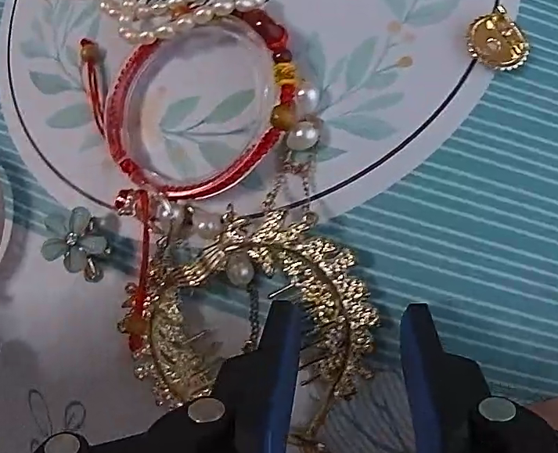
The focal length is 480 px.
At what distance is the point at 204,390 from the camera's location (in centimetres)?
13.3

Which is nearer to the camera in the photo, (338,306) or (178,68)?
(338,306)

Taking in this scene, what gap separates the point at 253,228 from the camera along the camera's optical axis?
134 mm

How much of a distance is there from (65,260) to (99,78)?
0.063 meters

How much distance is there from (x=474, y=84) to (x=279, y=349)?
92 mm

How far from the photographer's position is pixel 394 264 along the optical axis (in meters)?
0.128

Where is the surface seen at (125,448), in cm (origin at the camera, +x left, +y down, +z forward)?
(2.9, 4.1, 7.9)

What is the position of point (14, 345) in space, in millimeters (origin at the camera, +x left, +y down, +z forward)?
(99, 44, 154)

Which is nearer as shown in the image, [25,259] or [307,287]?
[307,287]

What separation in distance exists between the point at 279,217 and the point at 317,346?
0.037 meters

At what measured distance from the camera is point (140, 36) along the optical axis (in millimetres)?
144

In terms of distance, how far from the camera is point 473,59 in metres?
0.128

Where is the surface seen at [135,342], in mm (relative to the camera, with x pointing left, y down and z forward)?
(43, 35, 137)

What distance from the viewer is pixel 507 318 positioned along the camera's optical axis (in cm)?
12.0

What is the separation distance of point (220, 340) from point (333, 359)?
0.034 m

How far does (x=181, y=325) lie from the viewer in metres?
0.137

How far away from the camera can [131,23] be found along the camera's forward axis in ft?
0.502

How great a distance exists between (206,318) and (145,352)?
22 mm

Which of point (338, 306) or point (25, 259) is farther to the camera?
point (25, 259)

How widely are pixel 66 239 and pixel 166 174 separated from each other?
42mm

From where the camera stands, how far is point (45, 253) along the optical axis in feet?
0.502
